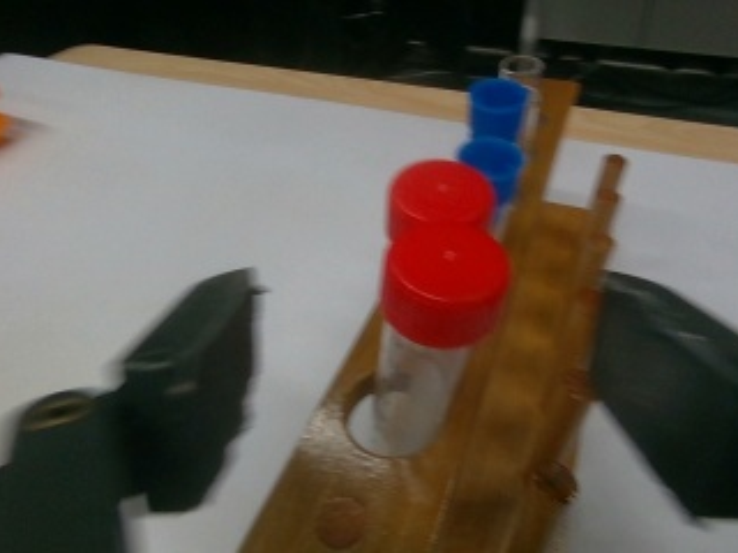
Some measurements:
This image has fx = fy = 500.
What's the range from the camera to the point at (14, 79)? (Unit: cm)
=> 52.0 cm
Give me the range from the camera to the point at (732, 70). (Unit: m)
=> 1.695 m
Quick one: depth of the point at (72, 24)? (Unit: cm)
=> 125.5 cm
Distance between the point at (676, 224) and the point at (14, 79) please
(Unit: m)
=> 0.620 m
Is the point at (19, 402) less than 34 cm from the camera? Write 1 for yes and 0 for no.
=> 1
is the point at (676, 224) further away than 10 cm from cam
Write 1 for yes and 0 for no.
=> 1
